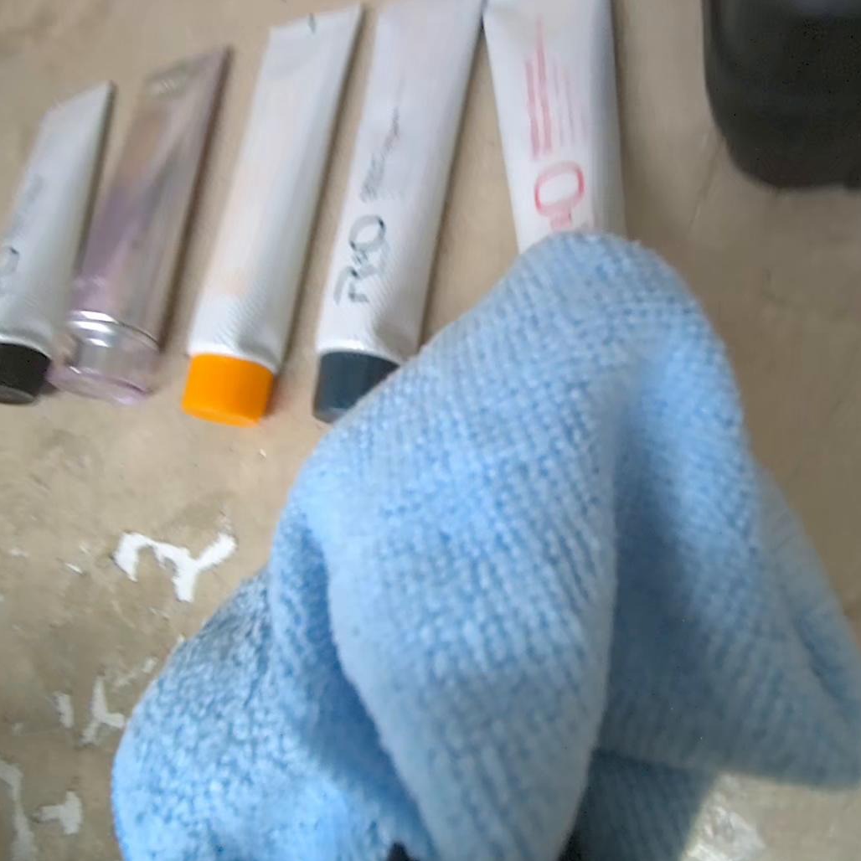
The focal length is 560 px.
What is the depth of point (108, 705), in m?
0.22
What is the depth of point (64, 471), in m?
0.26
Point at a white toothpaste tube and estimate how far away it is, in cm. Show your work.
Location: (427, 26)
Opposite edges: (347, 186), (443, 204)
Size in the image = √((443 - 347)² + (204 - 186)²) = 98 px
Physical size ≈ 3.5 cm
Depth = focal length × physical size / size in the image = 560 × 3.5 / 98 = 20.0 cm
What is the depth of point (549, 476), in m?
0.07
